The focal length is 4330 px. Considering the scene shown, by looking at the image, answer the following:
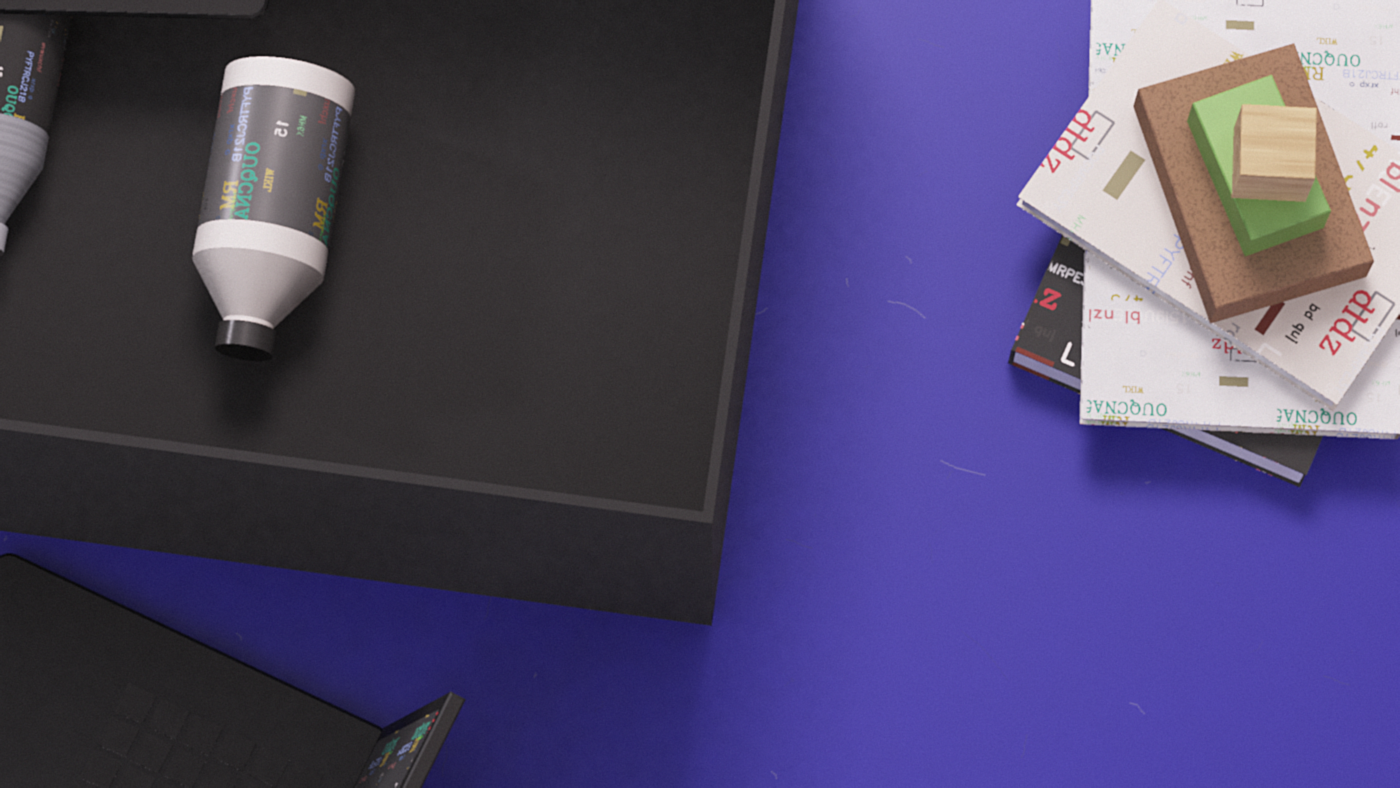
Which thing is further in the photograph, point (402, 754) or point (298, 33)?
point (298, 33)

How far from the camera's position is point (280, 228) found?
2213 millimetres

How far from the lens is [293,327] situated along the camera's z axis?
2.27m

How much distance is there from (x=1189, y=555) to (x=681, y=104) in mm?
360

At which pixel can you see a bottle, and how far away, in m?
(270,195), 2.215 m

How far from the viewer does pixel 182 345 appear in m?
2.27

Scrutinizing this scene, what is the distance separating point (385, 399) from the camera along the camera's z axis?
88.85 inches

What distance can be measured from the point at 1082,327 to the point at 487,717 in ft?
1.21

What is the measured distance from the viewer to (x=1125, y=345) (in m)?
2.23

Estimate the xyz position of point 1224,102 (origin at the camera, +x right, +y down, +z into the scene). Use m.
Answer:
(0.265, -0.147, 2.187)

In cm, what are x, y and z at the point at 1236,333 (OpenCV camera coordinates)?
(27.5, -3.1, 221.4)

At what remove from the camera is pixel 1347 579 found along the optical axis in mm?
2233

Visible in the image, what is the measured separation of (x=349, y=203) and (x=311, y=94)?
76 mm

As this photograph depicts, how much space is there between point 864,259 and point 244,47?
35.0 cm

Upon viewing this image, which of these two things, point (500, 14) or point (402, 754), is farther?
point (500, 14)

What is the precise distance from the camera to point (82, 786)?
2.19 m

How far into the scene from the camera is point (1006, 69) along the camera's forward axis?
2308 mm
